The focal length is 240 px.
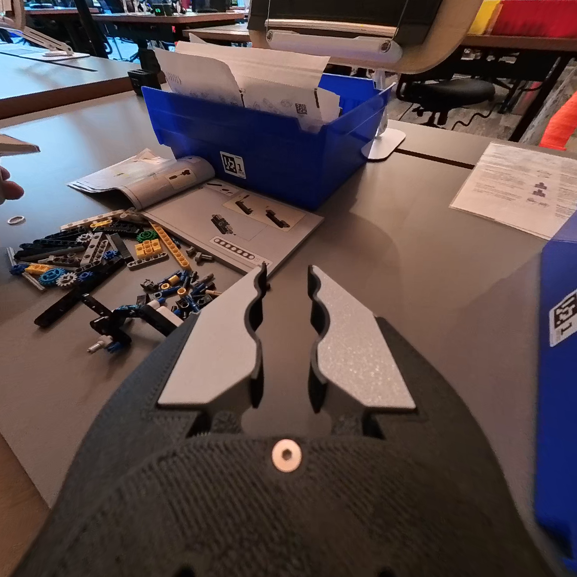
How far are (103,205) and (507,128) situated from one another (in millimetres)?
3721

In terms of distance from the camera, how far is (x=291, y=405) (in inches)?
6.52

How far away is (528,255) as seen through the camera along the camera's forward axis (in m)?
0.262

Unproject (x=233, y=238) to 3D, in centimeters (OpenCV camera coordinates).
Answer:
(-6.2, -5.6, 27.3)

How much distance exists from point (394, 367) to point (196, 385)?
5.8 centimetres

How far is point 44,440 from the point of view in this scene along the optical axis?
152 mm

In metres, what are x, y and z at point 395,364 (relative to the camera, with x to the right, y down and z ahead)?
(0.033, 0.023, 0.074)

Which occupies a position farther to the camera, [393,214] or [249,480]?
[393,214]

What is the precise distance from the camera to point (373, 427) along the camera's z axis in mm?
63

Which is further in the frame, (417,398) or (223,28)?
(223,28)

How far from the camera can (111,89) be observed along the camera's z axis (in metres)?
0.700

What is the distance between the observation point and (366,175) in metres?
0.381

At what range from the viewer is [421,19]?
0.919 ft

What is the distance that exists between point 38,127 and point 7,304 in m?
0.540

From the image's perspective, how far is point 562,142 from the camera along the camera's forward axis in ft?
6.354

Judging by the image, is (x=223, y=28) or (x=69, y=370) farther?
(x=223, y=28)

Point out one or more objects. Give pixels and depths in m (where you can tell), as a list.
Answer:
- instruction booklet (218, 224): 0.288 m
- white ring (16, 220)
- printed sheet (524, 187): 0.354 m
- blue bin (281, 149): 0.274 m
- black partial assembly (106, 321): 0.190 m

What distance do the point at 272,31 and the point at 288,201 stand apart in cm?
27.3
